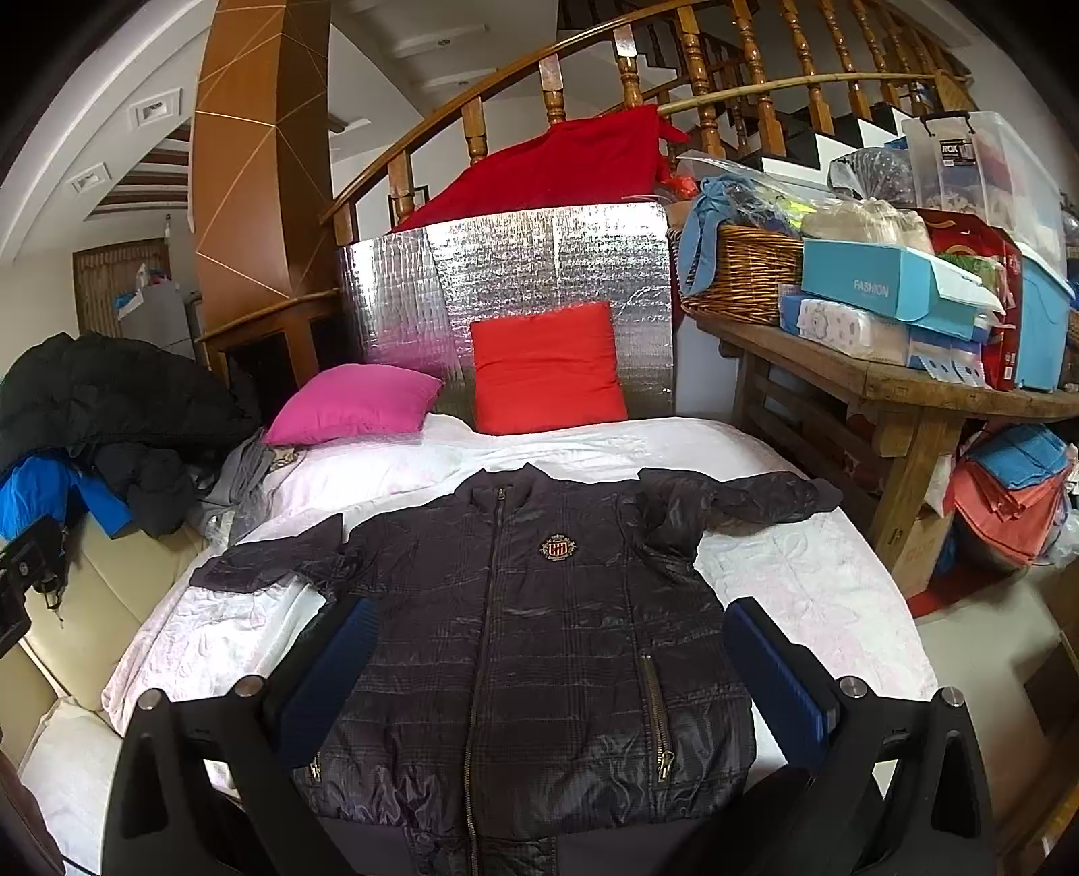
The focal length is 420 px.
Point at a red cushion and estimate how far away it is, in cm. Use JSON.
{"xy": [545, 369], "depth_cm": 106.4}
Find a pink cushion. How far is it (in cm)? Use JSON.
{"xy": [346, 399], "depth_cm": 80.8}
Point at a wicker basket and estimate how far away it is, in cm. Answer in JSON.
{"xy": [754, 259], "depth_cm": 67.3}
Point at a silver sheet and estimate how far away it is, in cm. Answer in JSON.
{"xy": [417, 287], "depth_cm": 108.8}
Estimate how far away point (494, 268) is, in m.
1.074
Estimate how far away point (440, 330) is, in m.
1.157
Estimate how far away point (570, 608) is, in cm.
45.4
